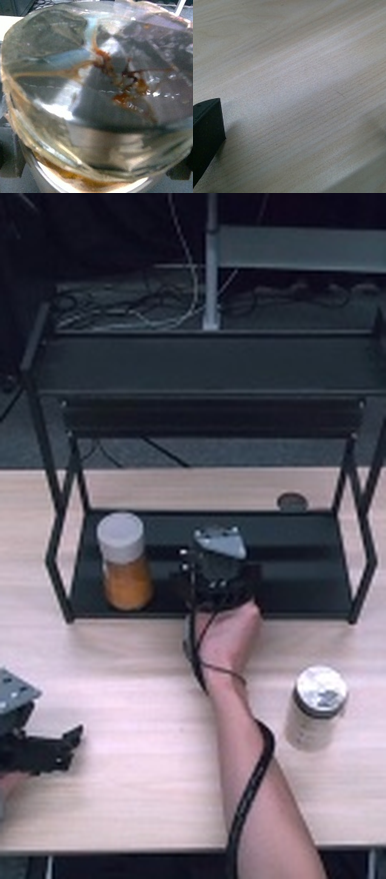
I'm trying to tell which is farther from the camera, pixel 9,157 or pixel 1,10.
Pixel 1,10
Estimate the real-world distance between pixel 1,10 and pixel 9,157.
Around 158.3 centimetres
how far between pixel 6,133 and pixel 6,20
Around 29.1 centimetres
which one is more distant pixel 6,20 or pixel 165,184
Pixel 6,20
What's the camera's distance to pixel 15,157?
Around 6.9 centimetres
